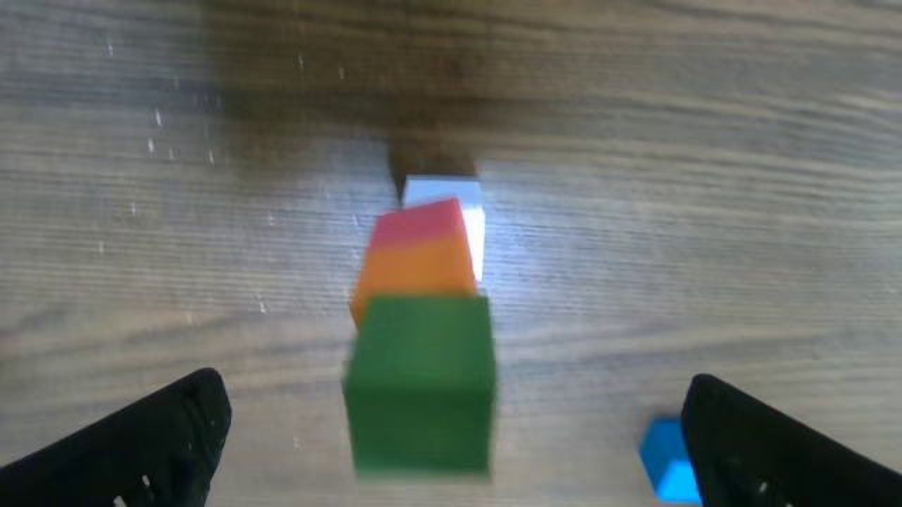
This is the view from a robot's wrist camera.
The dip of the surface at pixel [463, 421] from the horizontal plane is 5 deg.
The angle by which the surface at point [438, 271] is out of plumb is 0 deg.
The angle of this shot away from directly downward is 28 deg.
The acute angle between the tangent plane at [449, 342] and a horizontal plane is 85 deg.
